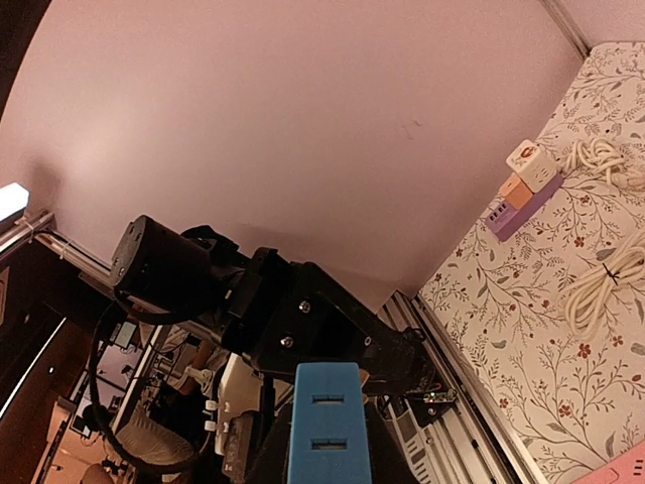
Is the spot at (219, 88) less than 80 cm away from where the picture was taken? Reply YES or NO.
YES
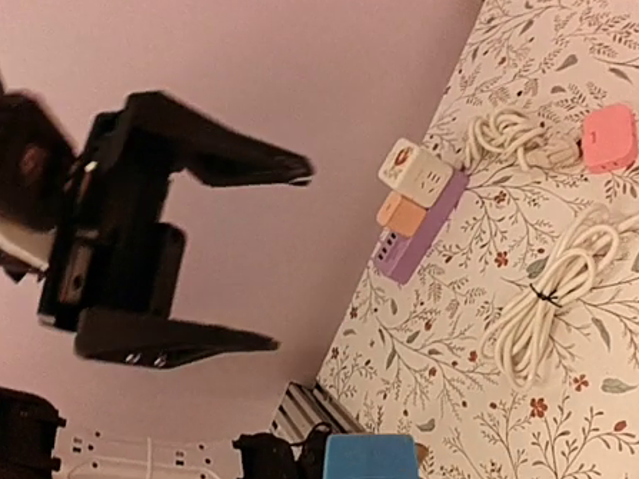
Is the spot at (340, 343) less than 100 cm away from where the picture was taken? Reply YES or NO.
YES
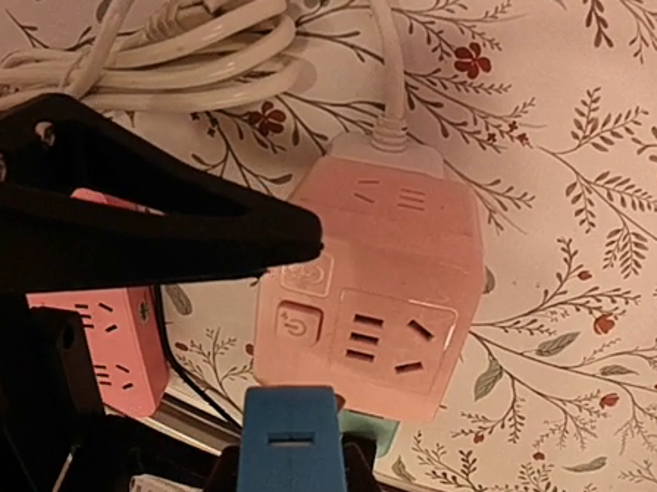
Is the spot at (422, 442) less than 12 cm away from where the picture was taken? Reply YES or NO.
NO
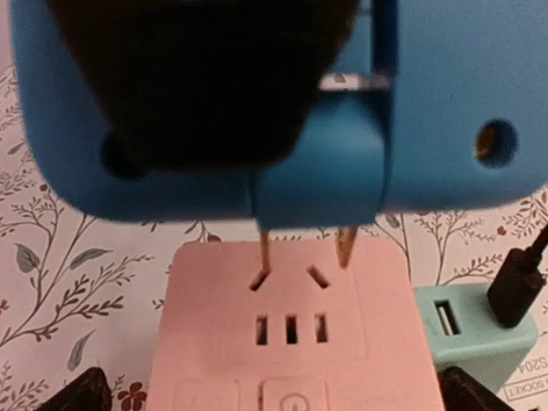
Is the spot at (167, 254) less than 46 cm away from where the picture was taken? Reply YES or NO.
YES
